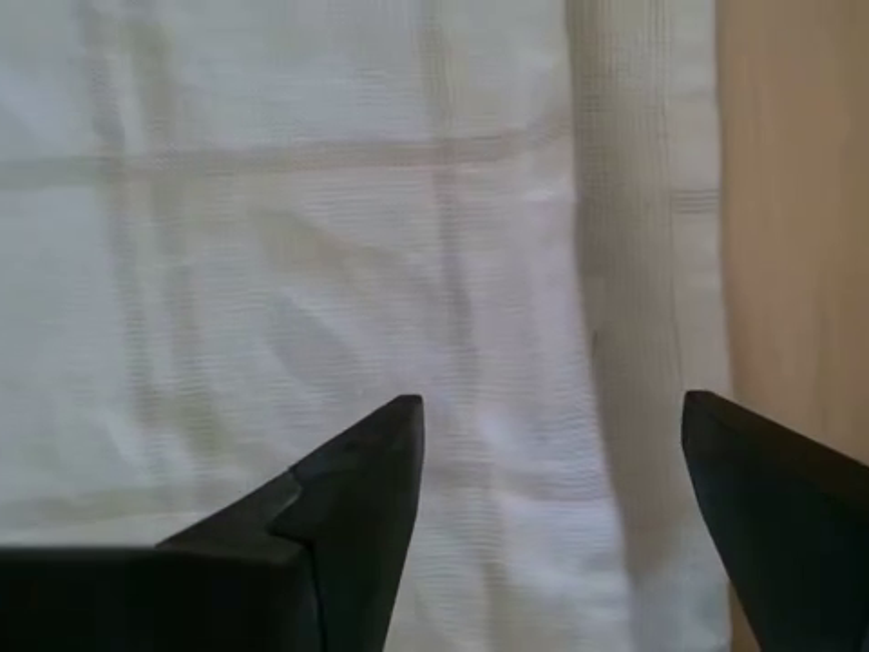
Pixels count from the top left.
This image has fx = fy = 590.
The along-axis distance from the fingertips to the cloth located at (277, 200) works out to 0.048m.
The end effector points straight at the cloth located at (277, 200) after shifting 0.064m to the left and 0.034m up.
